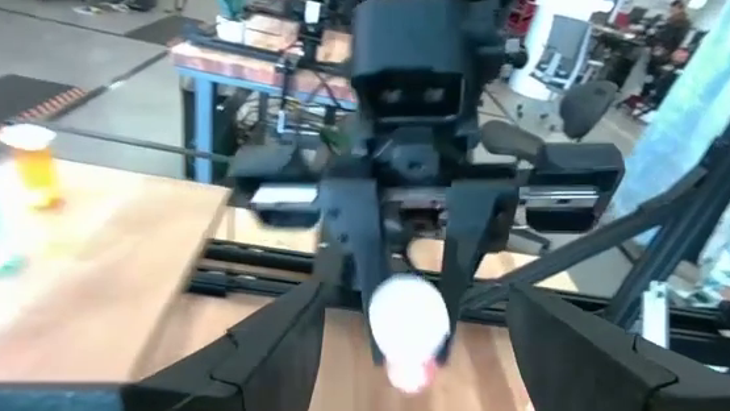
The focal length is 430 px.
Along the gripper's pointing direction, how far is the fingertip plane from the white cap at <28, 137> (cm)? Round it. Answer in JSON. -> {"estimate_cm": 23}
